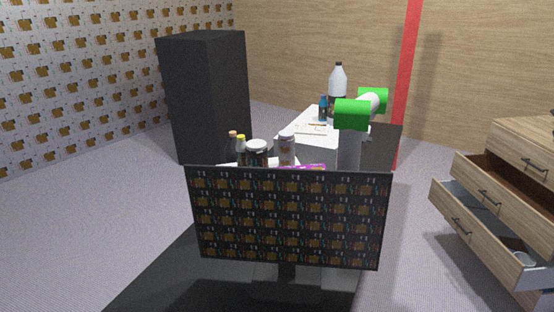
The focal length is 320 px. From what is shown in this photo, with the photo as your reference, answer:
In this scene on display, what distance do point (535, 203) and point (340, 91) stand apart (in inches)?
42.97

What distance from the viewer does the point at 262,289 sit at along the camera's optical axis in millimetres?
991

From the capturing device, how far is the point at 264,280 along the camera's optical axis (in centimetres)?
102.0

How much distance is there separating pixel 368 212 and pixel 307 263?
26.1 centimetres

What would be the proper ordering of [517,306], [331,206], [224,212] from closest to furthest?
[331,206], [224,212], [517,306]

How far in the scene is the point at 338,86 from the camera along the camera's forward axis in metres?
1.525

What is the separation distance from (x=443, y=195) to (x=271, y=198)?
4.095ft

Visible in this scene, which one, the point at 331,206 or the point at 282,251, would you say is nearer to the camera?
the point at 331,206

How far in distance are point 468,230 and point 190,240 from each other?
129.2 cm

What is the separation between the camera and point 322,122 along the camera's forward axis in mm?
1674

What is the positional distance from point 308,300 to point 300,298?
0.025 metres

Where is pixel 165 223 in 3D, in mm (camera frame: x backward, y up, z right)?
(-2275, -477, -794)

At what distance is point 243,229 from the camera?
948 mm

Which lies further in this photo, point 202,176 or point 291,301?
point 291,301

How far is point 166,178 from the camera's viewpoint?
281.4 cm

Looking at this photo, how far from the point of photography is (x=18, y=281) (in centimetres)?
185.2

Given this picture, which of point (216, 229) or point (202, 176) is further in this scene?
point (216, 229)

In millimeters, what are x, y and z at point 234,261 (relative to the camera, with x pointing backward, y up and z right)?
(-1108, -365, -149)

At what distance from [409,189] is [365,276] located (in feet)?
3.353

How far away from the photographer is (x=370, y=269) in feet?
3.142

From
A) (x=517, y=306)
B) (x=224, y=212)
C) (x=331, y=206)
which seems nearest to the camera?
(x=331, y=206)

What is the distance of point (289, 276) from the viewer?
1028 mm

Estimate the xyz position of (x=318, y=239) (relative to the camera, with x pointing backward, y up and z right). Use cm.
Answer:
(-92.9, -24.3, 12.1)
